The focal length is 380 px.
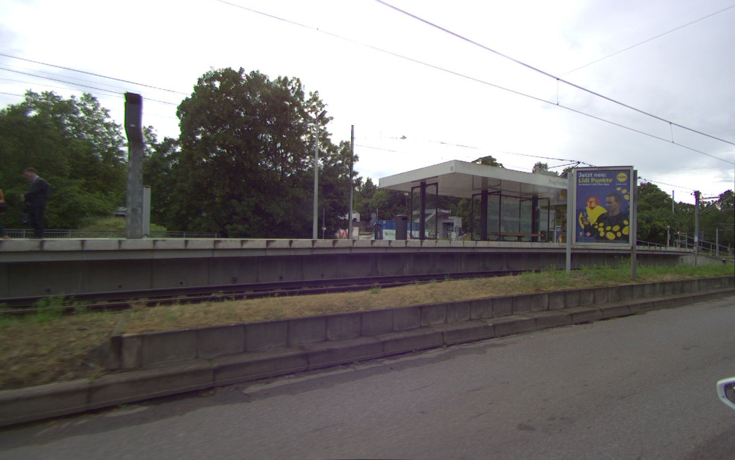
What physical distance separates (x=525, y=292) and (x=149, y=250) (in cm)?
755

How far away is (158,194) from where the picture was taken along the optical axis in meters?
29.9

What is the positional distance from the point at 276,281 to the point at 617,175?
857 cm

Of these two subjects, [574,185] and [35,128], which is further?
[35,128]

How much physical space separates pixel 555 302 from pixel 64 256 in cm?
942

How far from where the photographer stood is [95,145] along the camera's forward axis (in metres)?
62.5

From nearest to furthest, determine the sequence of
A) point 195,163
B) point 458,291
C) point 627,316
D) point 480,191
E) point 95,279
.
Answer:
point 458,291
point 627,316
point 95,279
point 480,191
point 195,163

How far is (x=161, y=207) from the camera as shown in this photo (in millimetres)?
30246

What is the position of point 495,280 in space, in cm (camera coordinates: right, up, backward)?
(252, -93, -760)

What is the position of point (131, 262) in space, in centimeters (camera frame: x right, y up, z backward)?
(-527, -62, -832)

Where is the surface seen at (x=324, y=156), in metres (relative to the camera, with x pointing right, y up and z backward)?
(-4.38, 6.97, -36.04)

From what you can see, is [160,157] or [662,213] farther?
[662,213]

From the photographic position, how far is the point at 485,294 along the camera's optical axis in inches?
246

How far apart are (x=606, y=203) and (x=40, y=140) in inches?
2034

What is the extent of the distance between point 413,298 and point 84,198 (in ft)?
157

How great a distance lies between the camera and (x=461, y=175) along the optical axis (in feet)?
45.9

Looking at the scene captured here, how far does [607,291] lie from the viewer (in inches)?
318

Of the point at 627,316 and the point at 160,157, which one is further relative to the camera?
the point at 160,157

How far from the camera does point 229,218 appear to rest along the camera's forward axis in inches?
1214

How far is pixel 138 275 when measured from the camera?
8376 mm

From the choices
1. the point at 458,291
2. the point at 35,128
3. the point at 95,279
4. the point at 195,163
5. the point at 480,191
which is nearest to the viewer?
the point at 458,291

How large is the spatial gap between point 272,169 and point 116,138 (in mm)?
43303

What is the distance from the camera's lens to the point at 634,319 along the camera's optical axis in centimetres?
695
